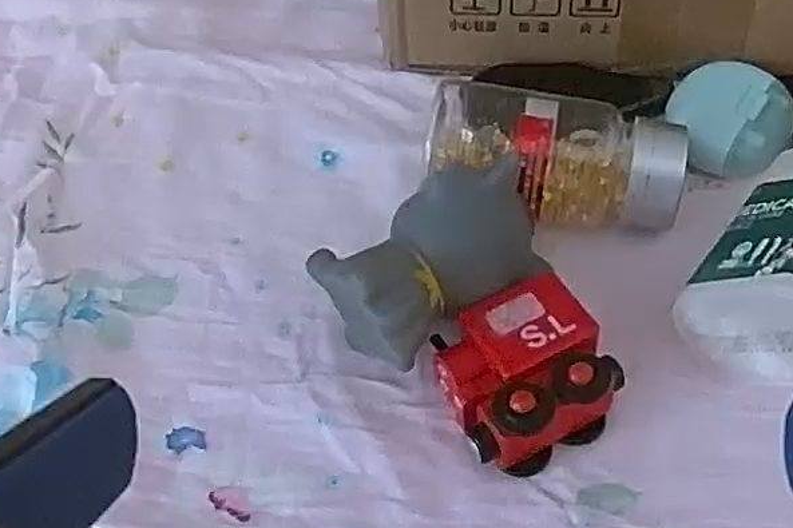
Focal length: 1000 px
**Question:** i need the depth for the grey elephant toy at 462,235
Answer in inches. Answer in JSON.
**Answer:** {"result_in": 12.3}

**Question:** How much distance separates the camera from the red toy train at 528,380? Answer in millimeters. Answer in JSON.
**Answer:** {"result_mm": 295}

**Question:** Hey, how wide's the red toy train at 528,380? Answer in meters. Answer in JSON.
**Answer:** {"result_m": 0.050}

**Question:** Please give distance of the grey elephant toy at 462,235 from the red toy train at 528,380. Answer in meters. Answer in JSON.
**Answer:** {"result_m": 0.050}

